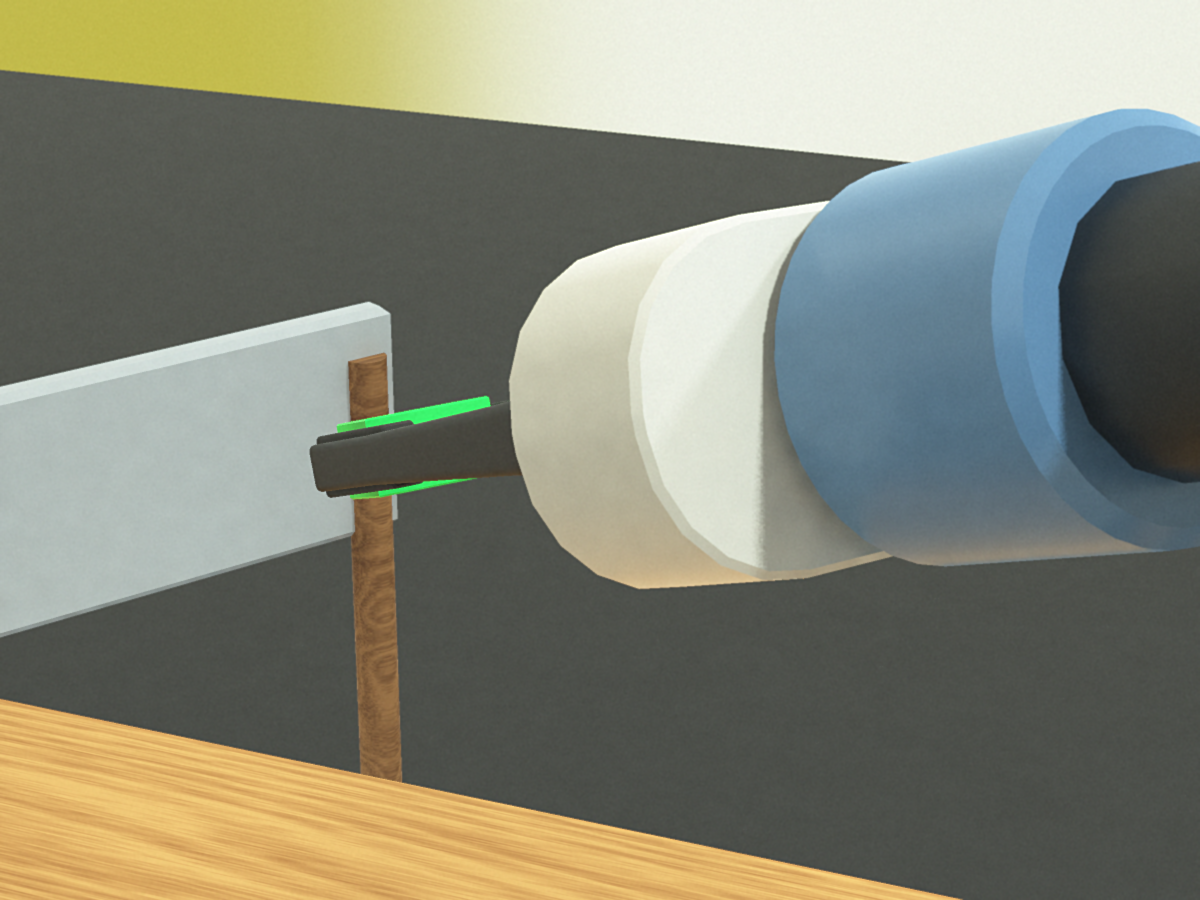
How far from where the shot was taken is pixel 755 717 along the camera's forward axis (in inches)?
123.27

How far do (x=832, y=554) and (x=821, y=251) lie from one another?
0.047 m

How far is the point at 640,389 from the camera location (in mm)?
403

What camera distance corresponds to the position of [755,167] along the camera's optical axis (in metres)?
5.450

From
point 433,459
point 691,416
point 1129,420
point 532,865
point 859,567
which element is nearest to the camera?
point 1129,420

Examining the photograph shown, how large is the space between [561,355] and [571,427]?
0.038ft

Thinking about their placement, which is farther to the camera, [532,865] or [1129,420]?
[532,865]

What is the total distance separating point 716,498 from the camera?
40.9 cm

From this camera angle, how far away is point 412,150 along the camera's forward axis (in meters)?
5.597

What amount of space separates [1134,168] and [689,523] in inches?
3.24

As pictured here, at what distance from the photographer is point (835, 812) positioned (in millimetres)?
2916

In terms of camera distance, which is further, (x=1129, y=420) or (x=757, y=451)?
(x=757, y=451)

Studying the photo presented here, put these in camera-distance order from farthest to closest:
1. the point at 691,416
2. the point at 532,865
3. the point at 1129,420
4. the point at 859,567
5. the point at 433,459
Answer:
1. the point at 859,567
2. the point at 532,865
3. the point at 433,459
4. the point at 691,416
5. the point at 1129,420

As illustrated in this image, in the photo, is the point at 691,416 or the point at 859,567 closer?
the point at 691,416

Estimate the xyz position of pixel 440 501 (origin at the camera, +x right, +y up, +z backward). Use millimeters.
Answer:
(-219, -71, -3767)

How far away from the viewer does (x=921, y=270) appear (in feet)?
1.270

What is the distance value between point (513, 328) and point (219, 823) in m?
3.487

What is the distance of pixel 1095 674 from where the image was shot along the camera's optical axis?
127.26 inches

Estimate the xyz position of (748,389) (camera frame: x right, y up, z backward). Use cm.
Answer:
(2.2, 0.9, -41.4)

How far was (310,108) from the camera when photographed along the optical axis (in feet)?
19.518

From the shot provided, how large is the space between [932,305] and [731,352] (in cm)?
4.0

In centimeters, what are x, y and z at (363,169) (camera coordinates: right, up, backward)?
(-47.0, 55.8, -545.7)
